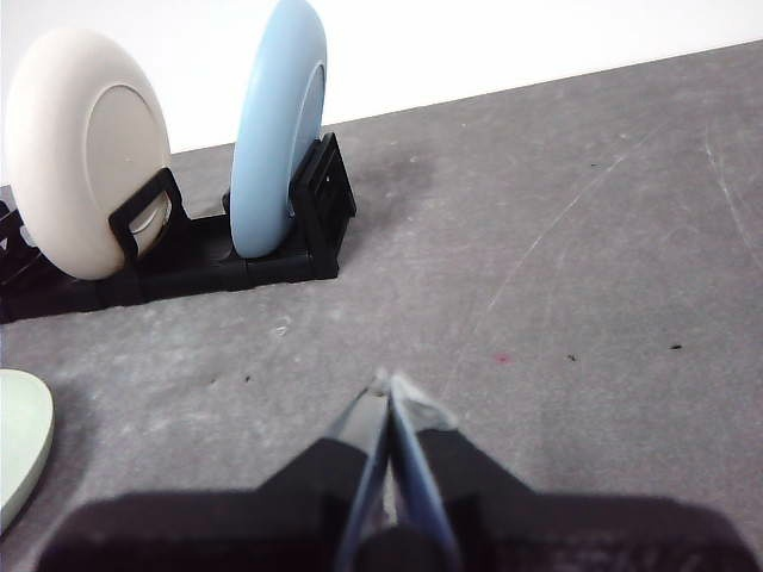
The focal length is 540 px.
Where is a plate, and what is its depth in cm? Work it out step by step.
Location: (86, 136)
Endpoints: (87, 31), (87, 278)
Apparent size = 278 - 31 = 247 px
True size ~ 18.1 cm
Depth = focal length * true size / apparent size = 540 * 18.1 / 247 = 39.6 cm
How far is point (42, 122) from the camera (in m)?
0.341
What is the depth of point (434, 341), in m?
0.329
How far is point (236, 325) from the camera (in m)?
0.391
